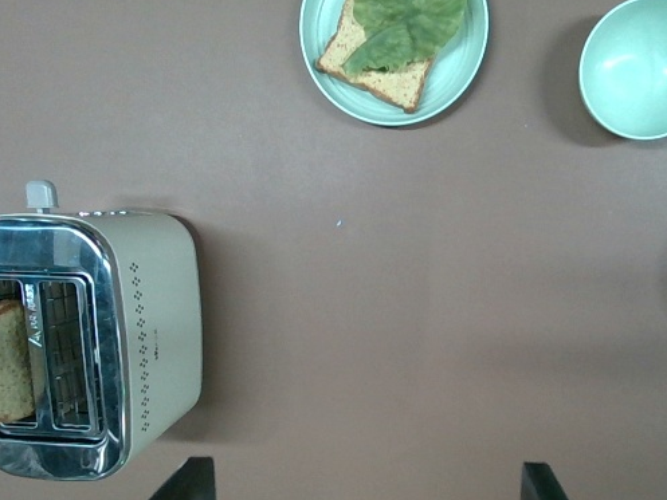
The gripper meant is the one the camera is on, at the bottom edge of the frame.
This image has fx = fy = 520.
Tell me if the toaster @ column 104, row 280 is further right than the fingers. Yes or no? No.
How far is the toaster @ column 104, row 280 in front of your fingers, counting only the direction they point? 11.3 in.
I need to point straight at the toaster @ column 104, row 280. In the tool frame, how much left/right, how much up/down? 9.7 in left; 1.9 in up.
